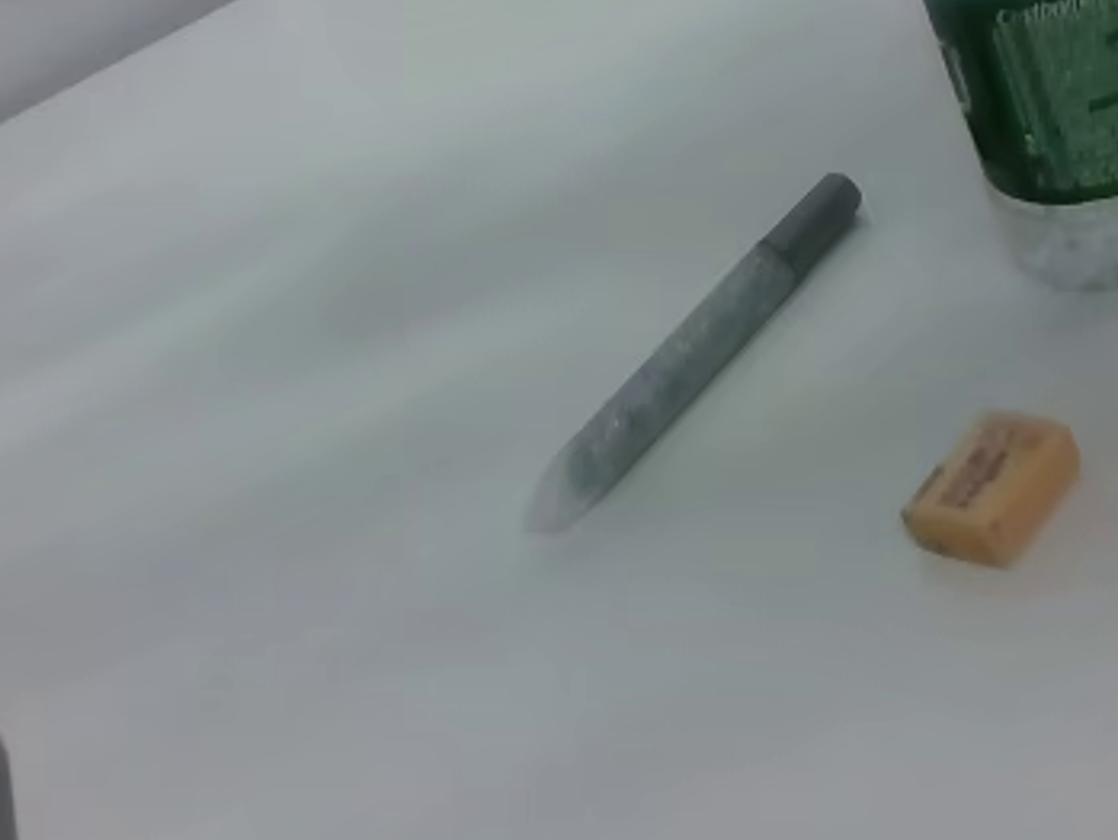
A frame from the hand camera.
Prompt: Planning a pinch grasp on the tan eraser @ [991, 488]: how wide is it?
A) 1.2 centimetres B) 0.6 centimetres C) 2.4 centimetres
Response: C) 2.4 centimetres

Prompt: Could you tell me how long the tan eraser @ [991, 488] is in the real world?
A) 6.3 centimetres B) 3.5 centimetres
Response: B) 3.5 centimetres

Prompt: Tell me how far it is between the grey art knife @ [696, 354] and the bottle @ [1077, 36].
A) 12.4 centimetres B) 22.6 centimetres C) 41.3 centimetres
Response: A) 12.4 centimetres

